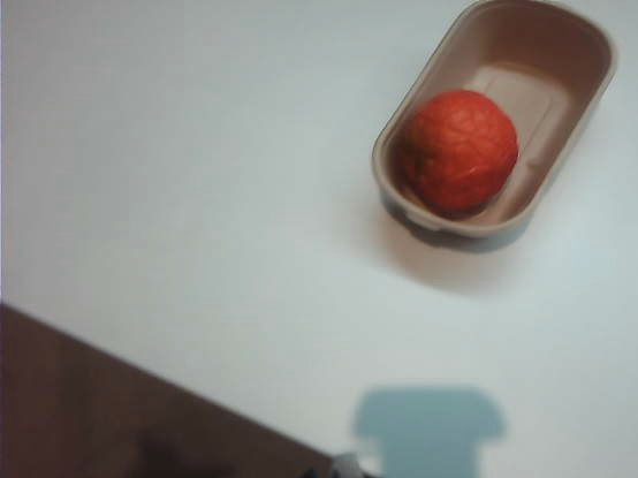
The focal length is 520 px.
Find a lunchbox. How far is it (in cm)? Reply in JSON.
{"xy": [392, 150], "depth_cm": 34.5}
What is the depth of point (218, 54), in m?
0.44
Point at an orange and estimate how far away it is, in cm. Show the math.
Location: (458, 150)
Opposite edges: (419, 200), (495, 101)
Size in the image = sqrt((495 - 419)**2 + (200 - 101)**2) = 125 px
Physical size ~ 7.6 cm
Distance from the camera = focal length * physical size / size in the image = 520 * 7.6 / 125 = 31.6 cm
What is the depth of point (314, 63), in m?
0.43
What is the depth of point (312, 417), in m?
0.33
